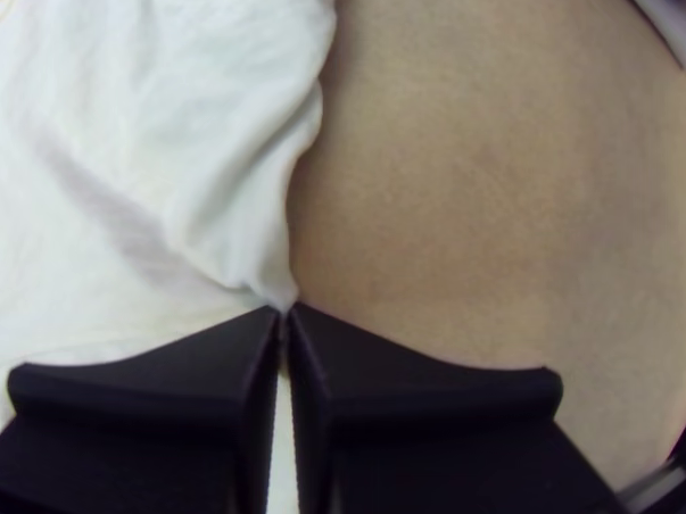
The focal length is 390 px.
range to the t-shirt at pixel (220, 201)	12 centimetres.
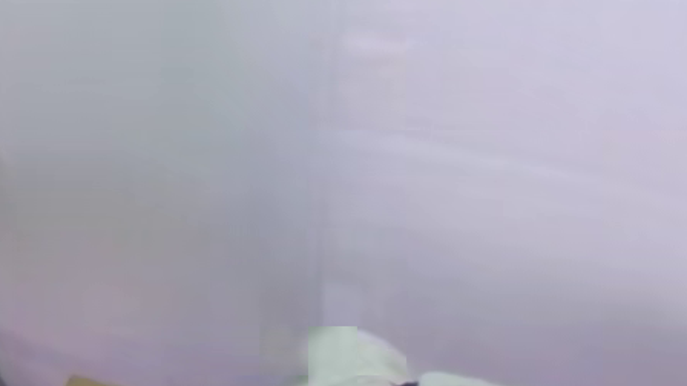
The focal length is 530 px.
range to the spot at (640, 330)	46 centimetres.
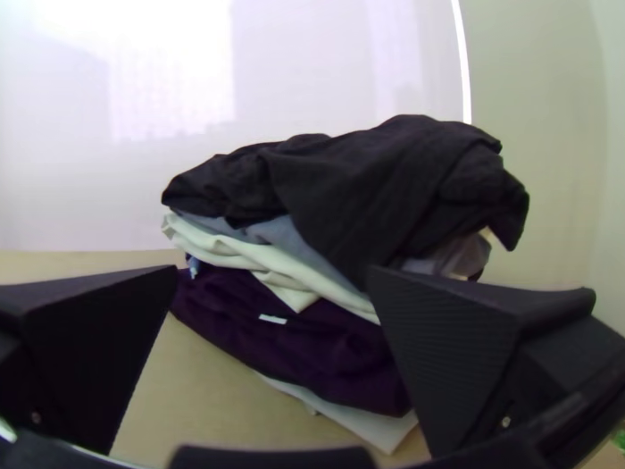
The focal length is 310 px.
range to the spot at (280, 210)	23 centimetres.
